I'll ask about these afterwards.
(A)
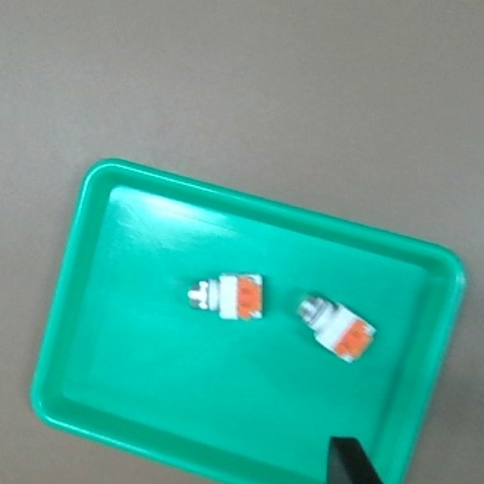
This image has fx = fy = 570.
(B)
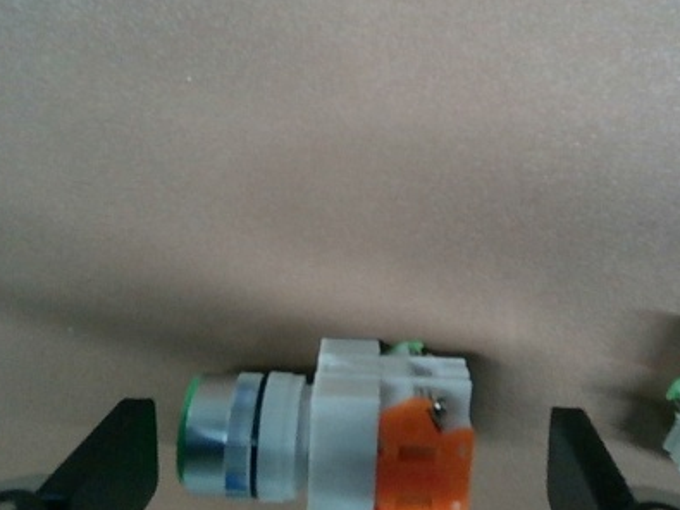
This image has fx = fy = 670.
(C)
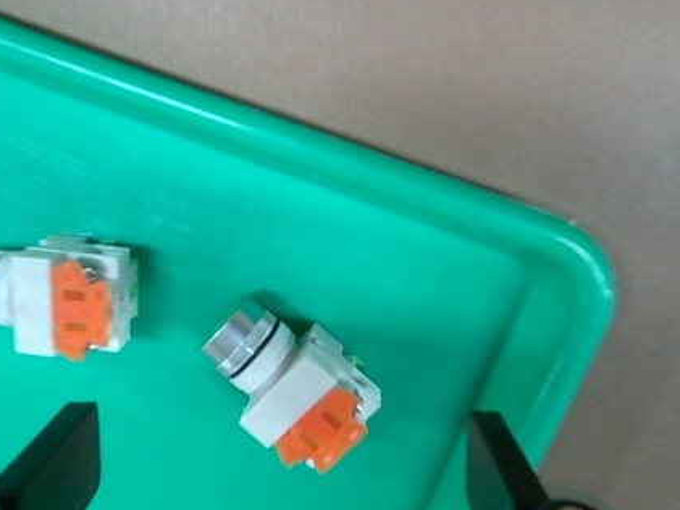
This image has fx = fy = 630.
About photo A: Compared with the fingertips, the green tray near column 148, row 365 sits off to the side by 3 cm left.
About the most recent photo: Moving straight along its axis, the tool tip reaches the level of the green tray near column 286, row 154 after 4 cm.
